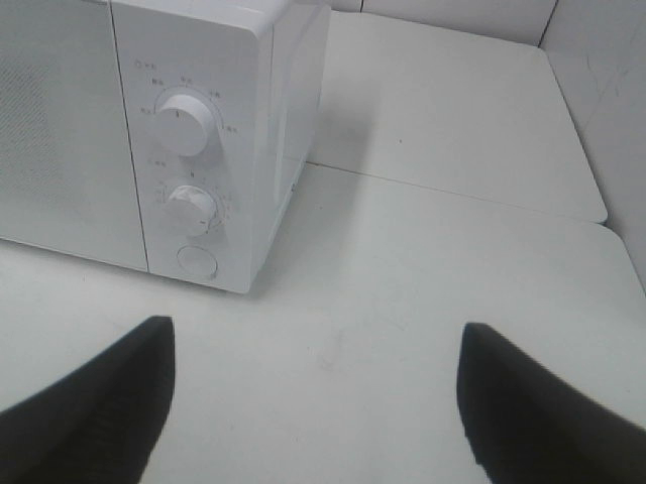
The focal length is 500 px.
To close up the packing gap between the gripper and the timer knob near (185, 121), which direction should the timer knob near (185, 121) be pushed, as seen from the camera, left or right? right
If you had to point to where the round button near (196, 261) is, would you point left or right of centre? left
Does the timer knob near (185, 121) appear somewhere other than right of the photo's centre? yes
